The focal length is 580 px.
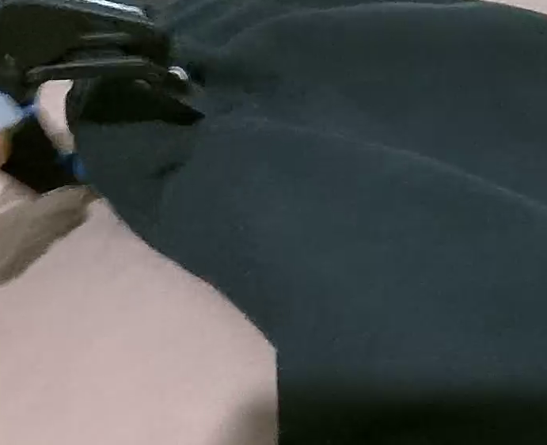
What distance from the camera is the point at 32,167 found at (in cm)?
30.0

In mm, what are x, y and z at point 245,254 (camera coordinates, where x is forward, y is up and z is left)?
(230, -12, 11)

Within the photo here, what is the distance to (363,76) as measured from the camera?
27.9 centimetres

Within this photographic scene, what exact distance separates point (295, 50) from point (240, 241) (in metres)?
0.12

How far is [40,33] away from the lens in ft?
0.85

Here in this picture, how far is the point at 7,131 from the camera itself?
0.27m

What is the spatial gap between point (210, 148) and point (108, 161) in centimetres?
6.0

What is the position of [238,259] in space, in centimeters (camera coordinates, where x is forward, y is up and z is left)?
(23.2, -1.4, 1.4)

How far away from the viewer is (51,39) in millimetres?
261

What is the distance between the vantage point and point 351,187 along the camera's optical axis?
0.736ft

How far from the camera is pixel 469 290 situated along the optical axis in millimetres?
176

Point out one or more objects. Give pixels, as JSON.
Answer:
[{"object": "bed", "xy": [50, 438]}]

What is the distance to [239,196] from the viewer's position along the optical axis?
0.807 ft

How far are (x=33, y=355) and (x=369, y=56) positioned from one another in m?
0.21
